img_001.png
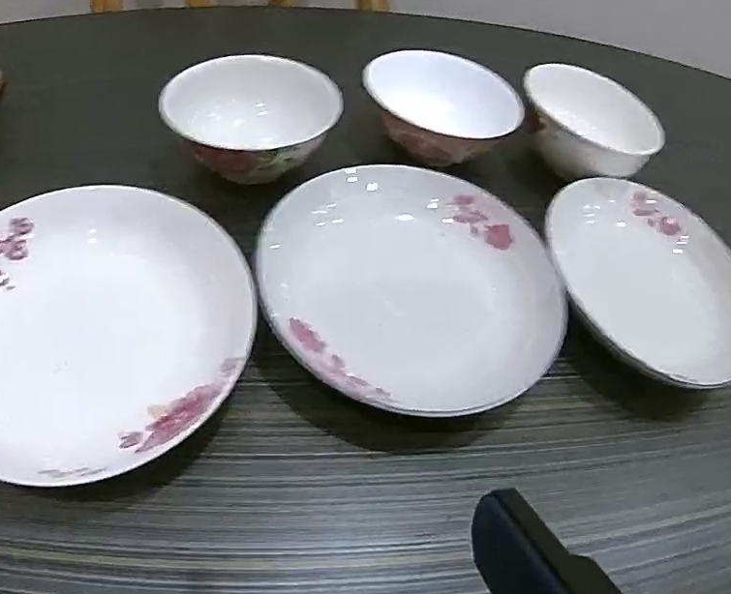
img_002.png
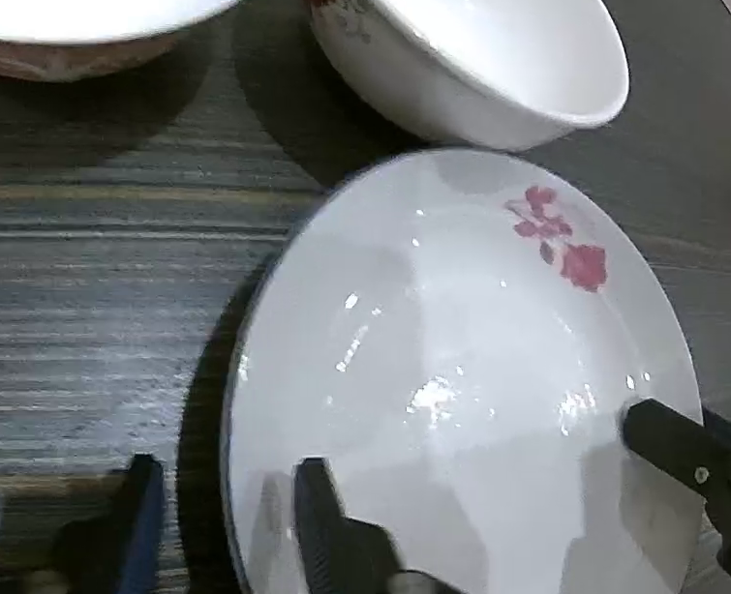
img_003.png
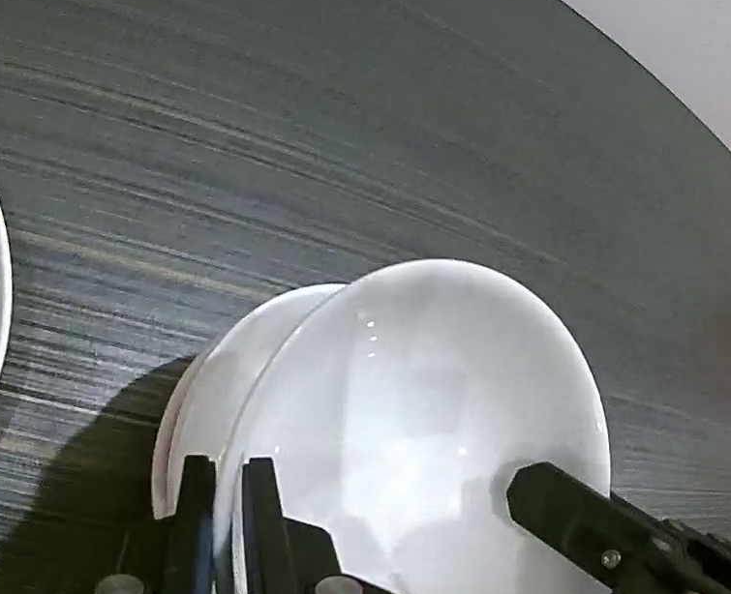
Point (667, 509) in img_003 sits 38.4 centimetres from the camera.
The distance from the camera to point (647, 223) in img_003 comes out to 47.0 centimetres.
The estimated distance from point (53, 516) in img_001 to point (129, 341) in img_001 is 10.3 centimetres.
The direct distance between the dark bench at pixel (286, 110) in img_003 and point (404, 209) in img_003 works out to 7.9 centimetres.
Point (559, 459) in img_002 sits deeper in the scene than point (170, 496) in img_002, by 4.9 centimetres.
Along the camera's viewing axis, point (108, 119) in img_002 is 15.4 centimetres out.
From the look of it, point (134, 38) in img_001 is 50.7 centimetres from the camera.
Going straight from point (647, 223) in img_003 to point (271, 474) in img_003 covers 45.6 centimetres.
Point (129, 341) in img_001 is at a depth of 29.7 centimetres.
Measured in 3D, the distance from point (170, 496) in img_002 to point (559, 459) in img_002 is 12.2 centimetres.
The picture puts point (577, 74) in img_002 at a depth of 19.0 centimetres.
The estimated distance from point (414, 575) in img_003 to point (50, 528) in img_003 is 12.5 centimetres.
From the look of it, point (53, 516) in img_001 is 23.4 centimetres from the camera.
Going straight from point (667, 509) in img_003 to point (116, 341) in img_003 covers 39.5 centimetres.
